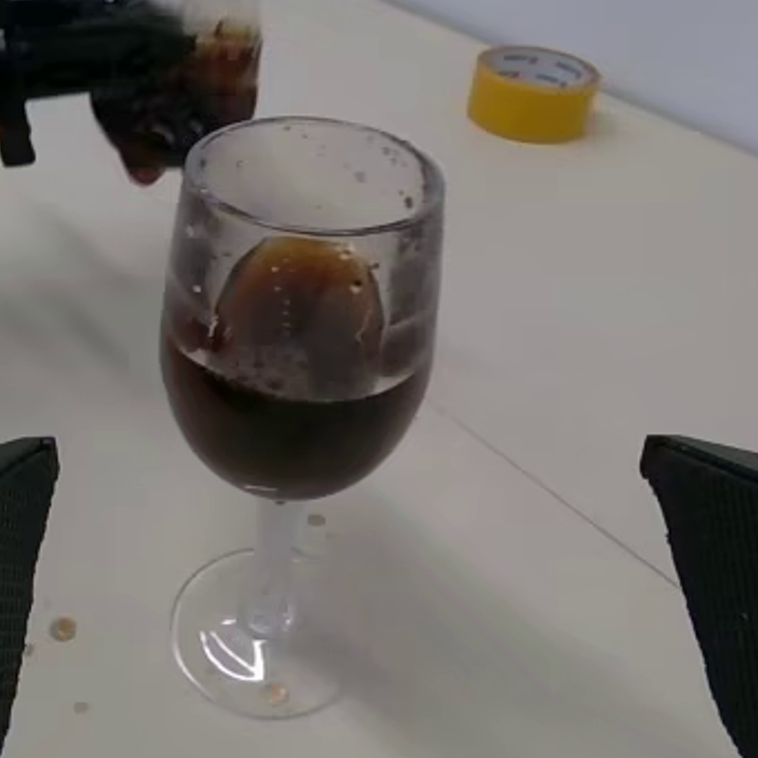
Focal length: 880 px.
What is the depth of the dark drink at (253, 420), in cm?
21.6
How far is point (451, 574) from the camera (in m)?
0.329
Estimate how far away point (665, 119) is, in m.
0.699
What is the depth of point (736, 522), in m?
0.084
